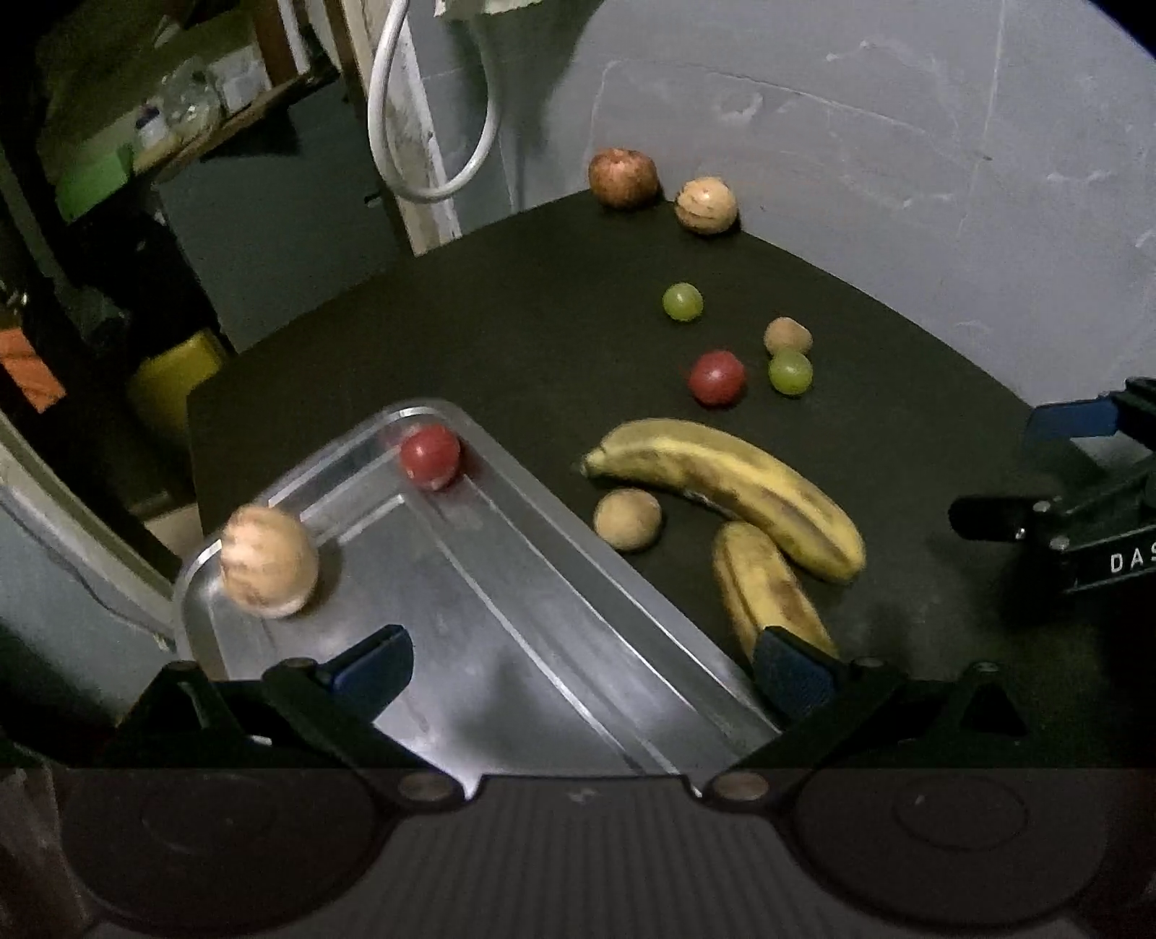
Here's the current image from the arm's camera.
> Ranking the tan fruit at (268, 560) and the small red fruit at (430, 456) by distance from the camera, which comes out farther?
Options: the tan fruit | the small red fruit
the small red fruit
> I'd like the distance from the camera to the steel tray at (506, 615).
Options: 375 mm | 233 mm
233 mm
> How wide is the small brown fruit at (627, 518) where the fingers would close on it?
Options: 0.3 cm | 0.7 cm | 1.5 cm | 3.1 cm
3.1 cm
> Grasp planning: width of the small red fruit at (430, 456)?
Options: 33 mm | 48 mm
33 mm
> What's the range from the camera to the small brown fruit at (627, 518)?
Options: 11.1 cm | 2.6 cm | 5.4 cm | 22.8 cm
22.8 cm
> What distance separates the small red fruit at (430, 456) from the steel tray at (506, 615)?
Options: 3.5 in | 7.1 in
3.5 in
